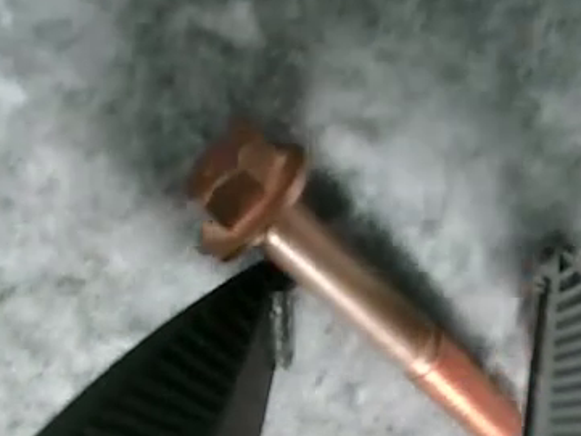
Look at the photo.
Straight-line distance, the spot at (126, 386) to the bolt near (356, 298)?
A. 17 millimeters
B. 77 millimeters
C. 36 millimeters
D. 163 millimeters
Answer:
C
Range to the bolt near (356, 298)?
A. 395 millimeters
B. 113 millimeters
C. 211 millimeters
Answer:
B
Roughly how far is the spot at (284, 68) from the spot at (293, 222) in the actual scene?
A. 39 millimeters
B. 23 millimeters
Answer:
B
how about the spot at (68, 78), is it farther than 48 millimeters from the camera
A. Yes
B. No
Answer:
A
